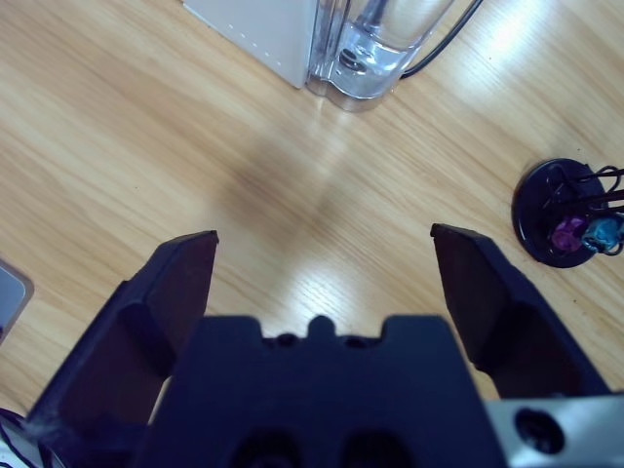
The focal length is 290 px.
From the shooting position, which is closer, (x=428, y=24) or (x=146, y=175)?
(x=428, y=24)

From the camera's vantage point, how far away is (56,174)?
0.24m

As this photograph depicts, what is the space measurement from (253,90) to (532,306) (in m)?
0.27

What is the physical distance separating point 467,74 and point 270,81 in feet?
0.63

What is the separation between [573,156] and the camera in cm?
30.0

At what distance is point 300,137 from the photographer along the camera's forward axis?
265mm

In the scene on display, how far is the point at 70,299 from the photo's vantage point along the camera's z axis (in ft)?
0.79

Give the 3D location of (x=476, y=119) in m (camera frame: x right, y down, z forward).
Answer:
(0.154, -0.127, 0.286)

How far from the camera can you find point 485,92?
0.29 meters

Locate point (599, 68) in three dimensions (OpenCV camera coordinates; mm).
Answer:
(307, -198, 304)

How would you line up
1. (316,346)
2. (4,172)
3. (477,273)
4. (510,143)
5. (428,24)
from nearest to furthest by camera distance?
(316,346) < (477,273) < (428,24) < (4,172) < (510,143)

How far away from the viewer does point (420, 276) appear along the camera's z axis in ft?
0.92

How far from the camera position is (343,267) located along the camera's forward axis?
0.27m

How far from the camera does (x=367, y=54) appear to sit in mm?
201

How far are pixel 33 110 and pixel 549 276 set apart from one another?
505 mm

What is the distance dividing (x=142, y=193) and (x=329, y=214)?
0.533 ft

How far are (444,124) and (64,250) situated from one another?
35.9 cm

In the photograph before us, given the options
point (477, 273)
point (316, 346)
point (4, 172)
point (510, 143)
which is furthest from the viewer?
point (510, 143)

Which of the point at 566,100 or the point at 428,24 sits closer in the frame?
the point at 428,24

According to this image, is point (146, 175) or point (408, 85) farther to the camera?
point (408, 85)

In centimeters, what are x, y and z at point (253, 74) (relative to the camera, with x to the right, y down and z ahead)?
(-5.9, -15.5, 25.9)

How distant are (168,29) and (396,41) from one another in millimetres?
203

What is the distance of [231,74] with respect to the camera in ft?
0.84
